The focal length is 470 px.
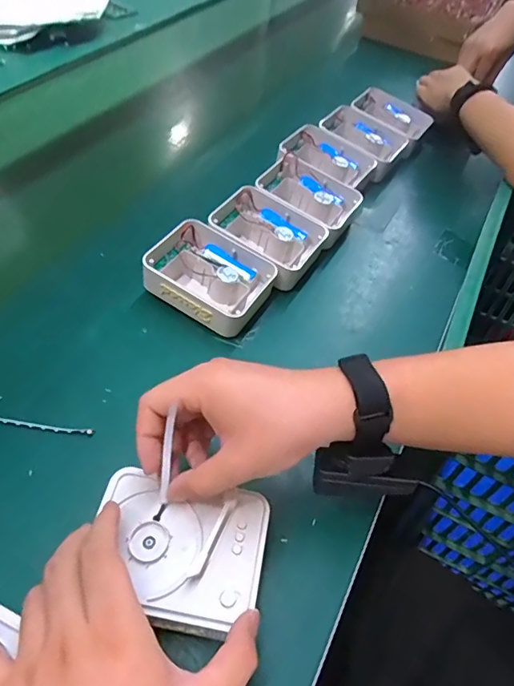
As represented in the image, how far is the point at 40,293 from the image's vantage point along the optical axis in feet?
1.648

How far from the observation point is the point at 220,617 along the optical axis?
1.020 feet

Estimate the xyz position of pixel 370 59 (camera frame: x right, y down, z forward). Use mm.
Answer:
(247, -617, 1023)

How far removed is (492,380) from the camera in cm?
34.3

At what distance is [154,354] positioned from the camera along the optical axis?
51.2 centimetres

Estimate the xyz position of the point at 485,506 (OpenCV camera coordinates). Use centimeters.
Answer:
(24.5, 17.5, 50.2)

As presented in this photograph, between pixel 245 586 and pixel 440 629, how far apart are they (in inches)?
10.89

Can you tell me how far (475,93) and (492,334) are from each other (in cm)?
40.9

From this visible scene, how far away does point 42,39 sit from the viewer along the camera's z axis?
0.970 meters

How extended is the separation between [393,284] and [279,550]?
13.96 inches

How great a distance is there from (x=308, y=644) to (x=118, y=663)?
166 mm

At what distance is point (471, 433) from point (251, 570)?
18.8 cm

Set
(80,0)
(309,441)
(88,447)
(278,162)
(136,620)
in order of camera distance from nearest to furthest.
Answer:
(136,620), (309,441), (88,447), (278,162), (80,0)

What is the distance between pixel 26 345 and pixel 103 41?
0.861 meters

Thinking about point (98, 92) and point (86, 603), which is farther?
point (98, 92)

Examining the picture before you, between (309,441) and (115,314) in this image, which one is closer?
(309,441)

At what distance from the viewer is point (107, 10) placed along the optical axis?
1.121 meters

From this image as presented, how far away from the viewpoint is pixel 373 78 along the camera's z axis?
1041 mm

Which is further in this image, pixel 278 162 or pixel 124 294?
pixel 278 162

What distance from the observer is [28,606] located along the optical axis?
28.9cm

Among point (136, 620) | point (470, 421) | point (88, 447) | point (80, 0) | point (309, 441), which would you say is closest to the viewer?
point (136, 620)

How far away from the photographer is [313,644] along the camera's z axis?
35.2 cm

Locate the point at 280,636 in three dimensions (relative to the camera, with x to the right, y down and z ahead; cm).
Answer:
(1.8, 21.8, 34.9)
